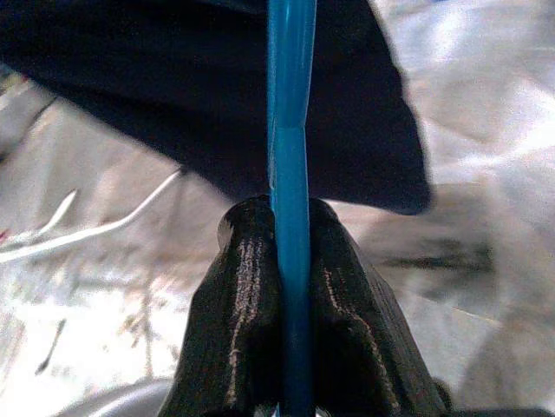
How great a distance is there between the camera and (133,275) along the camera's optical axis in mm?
1000

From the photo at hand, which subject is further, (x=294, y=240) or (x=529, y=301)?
(x=529, y=301)

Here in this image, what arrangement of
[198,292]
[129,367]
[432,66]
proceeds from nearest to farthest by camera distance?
[198,292]
[432,66]
[129,367]

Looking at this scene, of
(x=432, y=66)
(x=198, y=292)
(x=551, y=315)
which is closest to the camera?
(x=198, y=292)

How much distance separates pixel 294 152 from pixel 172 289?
90.9 cm

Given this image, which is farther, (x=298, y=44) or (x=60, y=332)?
(x=60, y=332)

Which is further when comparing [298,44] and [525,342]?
[525,342]

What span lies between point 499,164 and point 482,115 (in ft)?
0.35

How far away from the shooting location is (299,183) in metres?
0.07

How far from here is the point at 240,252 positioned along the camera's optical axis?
67 millimetres

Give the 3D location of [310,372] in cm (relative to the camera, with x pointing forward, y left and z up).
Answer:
(6.2, -0.6, -3.0)

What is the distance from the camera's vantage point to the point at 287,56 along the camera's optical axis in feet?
0.23

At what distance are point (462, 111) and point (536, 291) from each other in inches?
13.69

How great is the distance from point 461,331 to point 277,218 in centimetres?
64.0

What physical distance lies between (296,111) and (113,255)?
112.8 centimetres

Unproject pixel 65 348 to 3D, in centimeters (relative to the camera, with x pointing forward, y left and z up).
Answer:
(108.2, 65.9, -44.6)

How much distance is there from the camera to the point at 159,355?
87.8 centimetres

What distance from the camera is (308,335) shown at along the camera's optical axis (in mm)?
63

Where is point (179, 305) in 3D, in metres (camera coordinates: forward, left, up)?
(0.883, 0.247, -0.253)

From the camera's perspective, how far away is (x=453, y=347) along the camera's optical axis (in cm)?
58.9

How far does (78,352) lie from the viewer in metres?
1.05

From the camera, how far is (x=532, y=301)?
553 millimetres

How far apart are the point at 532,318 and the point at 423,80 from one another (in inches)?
19.29
